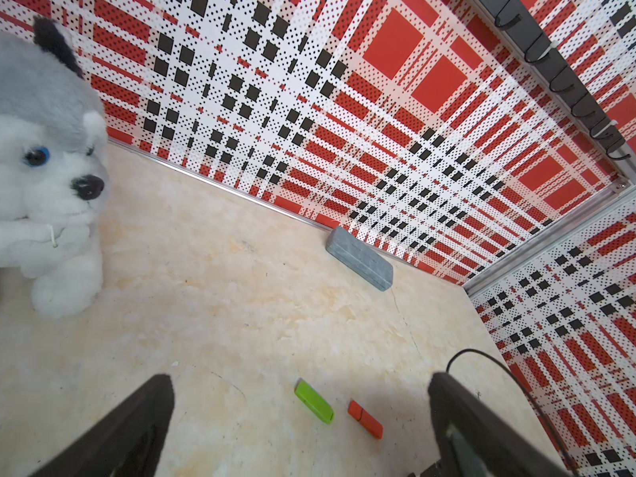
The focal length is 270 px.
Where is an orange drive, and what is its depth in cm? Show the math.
Location: (365, 418)
Edge pixels: (349, 405), (382, 435)
Size in the image = sqrt((382 - 349)^2 + (435 - 405)^2) = 45 px
True size: about 5.8 cm
Distance = focal length * true size / size in the image = 270 * 5.8 / 45 = 34.8 cm
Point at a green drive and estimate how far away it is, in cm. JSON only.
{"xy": [313, 402], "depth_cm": 34.5}
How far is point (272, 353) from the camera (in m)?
0.367
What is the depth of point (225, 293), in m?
0.386
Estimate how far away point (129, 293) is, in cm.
31.8
